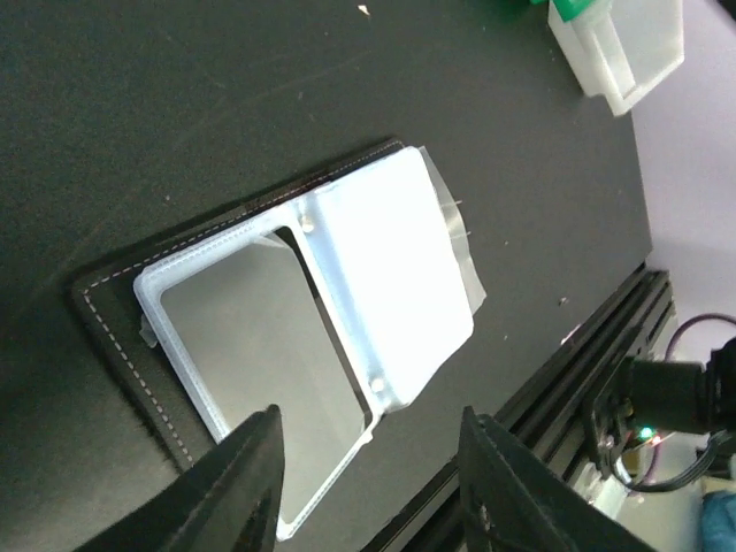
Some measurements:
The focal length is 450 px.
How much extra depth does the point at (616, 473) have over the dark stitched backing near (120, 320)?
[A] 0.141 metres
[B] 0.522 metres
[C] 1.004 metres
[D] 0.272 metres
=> [D]
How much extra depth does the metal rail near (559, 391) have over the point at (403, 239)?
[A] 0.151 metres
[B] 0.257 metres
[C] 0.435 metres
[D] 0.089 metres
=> [A]
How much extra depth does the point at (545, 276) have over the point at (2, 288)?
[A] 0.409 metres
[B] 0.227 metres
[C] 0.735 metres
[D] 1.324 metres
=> [B]
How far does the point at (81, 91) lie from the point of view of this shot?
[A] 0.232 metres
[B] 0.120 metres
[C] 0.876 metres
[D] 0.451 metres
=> [B]
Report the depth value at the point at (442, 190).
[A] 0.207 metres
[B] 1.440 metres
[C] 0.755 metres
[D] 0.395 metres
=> [A]
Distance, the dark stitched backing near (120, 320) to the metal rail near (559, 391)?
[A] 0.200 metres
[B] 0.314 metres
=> [B]
